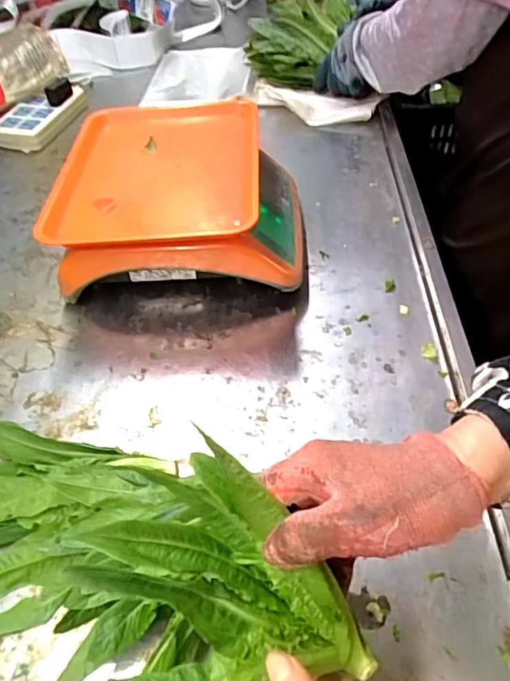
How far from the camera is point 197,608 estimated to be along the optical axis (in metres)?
0.284

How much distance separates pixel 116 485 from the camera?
1.409ft

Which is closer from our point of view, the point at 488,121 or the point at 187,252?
the point at 187,252

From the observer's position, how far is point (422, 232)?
25.72 inches

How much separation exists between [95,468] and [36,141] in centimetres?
65.3

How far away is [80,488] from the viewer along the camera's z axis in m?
0.429

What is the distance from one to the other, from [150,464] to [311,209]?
425 millimetres

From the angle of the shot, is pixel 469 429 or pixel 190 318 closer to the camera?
pixel 469 429

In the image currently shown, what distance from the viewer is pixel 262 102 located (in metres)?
0.919

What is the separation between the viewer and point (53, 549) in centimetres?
41.9

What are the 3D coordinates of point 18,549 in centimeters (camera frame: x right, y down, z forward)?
(-19.6, 17.3, 43.1)

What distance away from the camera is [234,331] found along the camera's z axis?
0.604m

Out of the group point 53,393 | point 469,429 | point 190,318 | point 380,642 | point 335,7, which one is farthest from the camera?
point 335,7

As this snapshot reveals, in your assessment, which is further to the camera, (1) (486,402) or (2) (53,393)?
(2) (53,393)

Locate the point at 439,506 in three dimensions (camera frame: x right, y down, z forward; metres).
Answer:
(0.092, 0.083, 0.260)

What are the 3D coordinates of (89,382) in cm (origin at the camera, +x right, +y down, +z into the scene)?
(-17.8, 4.5, 55.8)

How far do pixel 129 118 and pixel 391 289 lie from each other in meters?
0.408

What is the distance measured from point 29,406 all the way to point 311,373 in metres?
0.296

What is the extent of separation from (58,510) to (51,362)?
19.5cm

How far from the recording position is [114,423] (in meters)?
0.524

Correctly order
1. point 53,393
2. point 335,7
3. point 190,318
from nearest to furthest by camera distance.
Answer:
point 53,393
point 190,318
point 335,7

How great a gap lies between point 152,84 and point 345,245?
62.7 centimetres

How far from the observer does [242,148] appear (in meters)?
0.646
